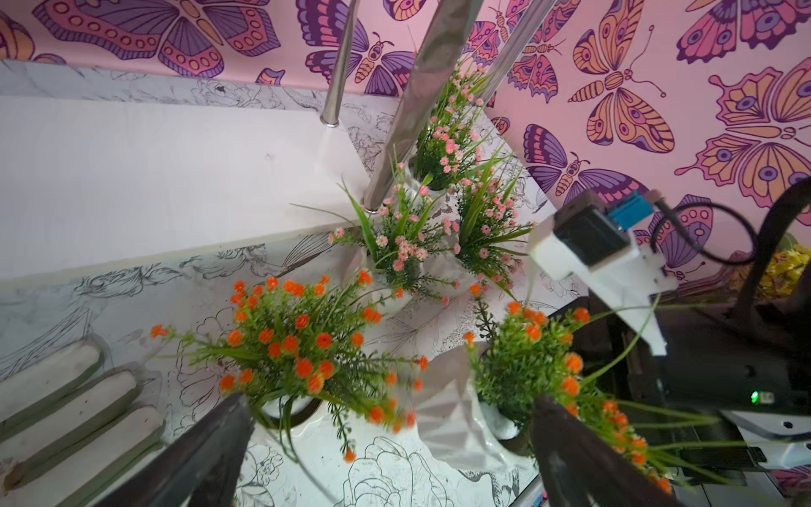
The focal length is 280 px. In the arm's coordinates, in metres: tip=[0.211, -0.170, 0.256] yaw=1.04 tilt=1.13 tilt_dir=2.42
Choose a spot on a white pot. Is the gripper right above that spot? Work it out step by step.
White pot: pixel (457, 435)
Where the gripper would land: (297, 447)
Offset right in the picture ~ 0.099 m
Offset up in the picture ~ 0.004 m
Picture right, in the arm's axes = (cos(yaw), sin(yaw)) = (cos(1.04), sin(1.04)) = (0.506, 0.862)
Picture up, in the arm's axes = (-sin(yaw), cos(yaw)) = (-0.862, 0.506)
Move = offset right * picture right + offset up * picture up = 0.099 * (0.506, 0.862) + 0.004 * (-0.862, 0.506) = (0.047, 0.087) m
Goal = tip + move = (0.211, -0.170) + (0.047, 0.087) = (0.258, -0.083) m
Distance to move = sqrt(0.047**2 + 0.087**2) = 0.099 m
Lined up (within 0.02 m)? 0.099 >= 0.02, so no
